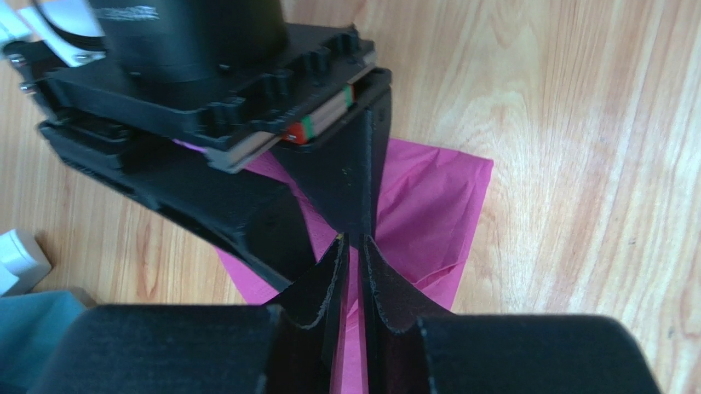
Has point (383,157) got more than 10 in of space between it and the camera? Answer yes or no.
No

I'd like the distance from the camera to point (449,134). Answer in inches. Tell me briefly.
Point (449,134) is at a depth of 6.8 in.

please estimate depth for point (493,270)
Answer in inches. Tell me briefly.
The camera is separated from point (493,270) by 6.7 in.

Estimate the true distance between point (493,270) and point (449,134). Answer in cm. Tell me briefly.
Point (493,270) and point (449,134) sit about 6.9 cm from each other.

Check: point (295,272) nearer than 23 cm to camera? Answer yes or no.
Yes

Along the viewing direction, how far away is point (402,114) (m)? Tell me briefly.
The camera is separated from point (402,114) by 0.180 m.

